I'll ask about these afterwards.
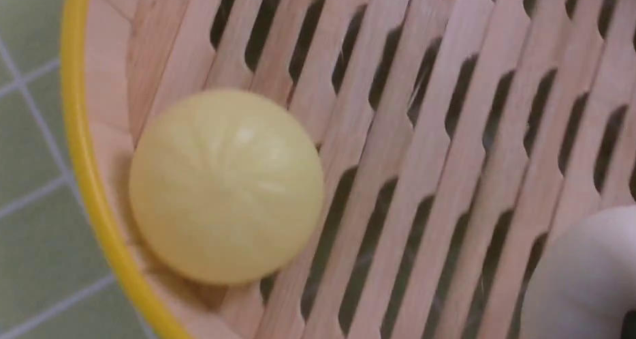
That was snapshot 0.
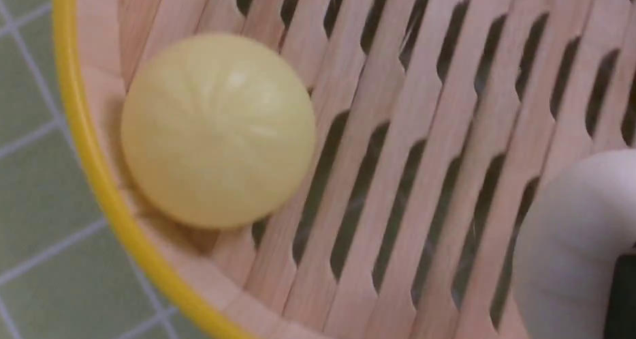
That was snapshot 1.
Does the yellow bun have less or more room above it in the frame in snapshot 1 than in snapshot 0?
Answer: less
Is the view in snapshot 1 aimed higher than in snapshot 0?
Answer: no
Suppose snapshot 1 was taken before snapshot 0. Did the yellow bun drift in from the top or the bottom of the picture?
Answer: the top
